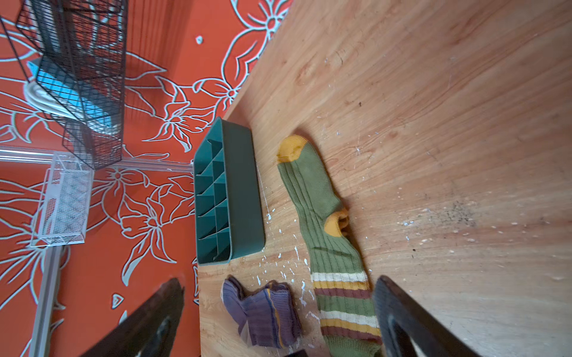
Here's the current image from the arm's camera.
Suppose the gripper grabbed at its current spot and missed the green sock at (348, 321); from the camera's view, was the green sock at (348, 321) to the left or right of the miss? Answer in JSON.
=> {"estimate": "right"}
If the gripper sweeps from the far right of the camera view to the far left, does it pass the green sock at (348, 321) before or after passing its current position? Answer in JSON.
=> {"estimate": "before"}
